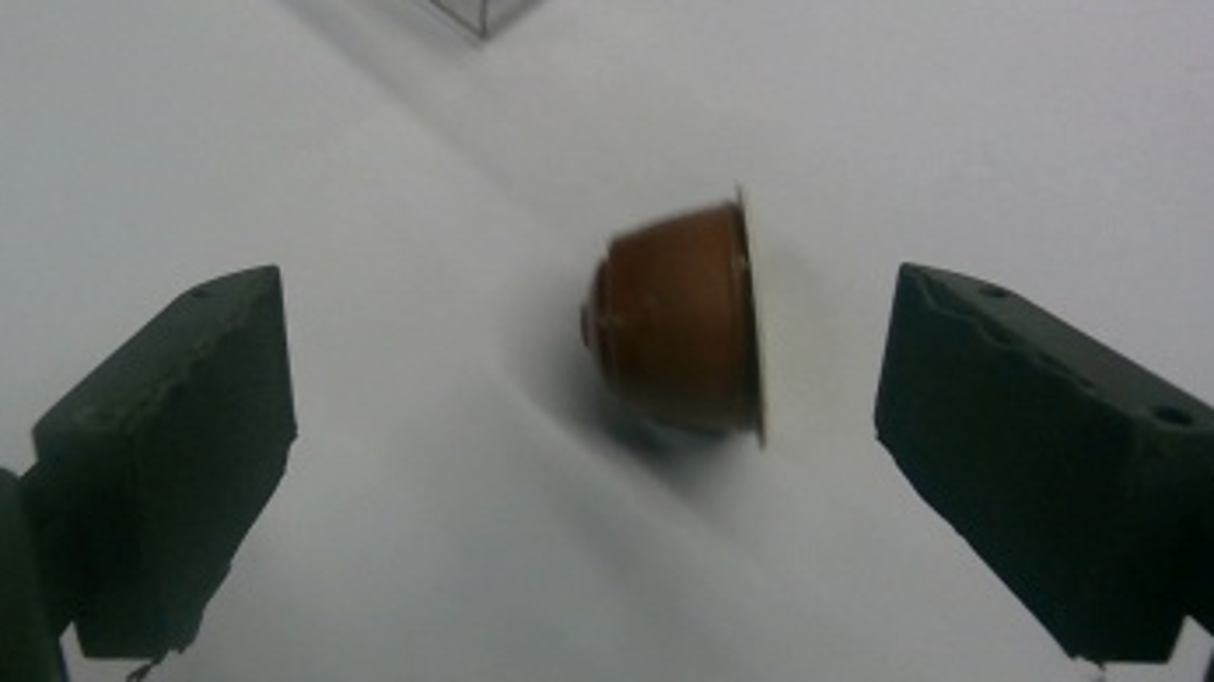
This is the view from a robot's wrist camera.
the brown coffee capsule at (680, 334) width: 3.5cm
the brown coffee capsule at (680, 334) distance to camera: 14.3cm
